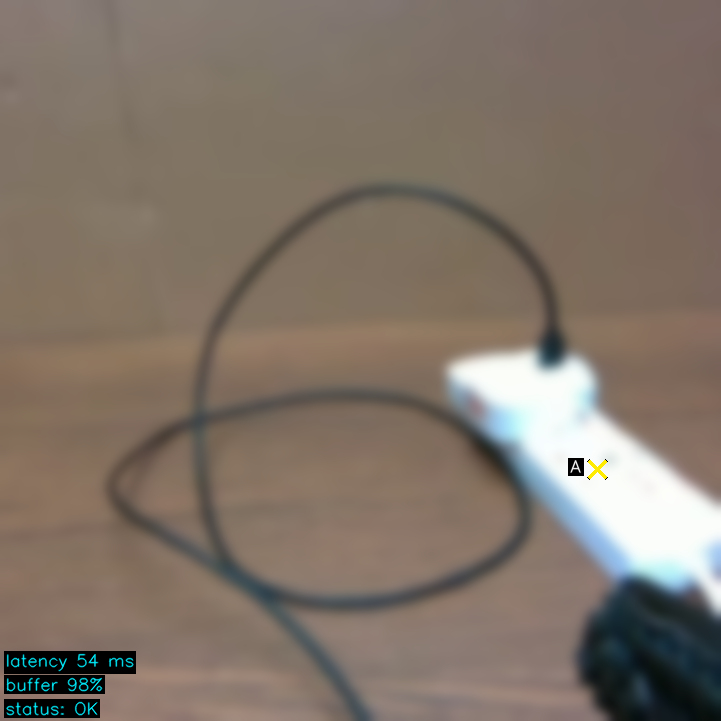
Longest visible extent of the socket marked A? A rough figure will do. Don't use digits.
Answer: eleven centimetres
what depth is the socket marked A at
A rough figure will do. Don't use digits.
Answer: thirty-six centimetres
